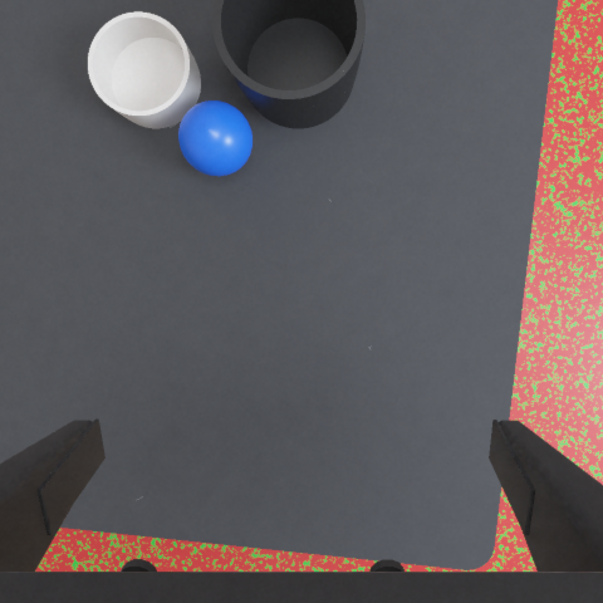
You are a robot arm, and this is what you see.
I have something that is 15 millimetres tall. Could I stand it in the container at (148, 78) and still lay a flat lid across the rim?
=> yep
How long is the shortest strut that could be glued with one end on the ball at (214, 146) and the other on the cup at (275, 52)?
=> about 8 millimetres
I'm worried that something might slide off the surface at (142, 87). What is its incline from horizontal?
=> about 0 degrees
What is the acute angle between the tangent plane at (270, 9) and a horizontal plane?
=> about 86 degrees
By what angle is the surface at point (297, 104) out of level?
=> about 89 degrees
